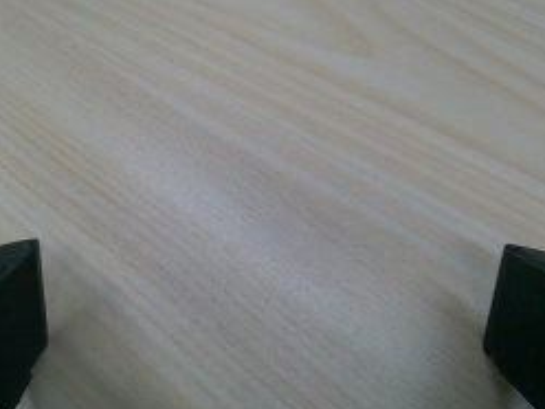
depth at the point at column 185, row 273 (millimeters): 107
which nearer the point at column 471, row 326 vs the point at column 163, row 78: point at column 471, row 326
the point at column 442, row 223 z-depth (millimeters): 121
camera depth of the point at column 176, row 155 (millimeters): 122
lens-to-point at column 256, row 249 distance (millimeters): 112
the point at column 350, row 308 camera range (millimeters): 108
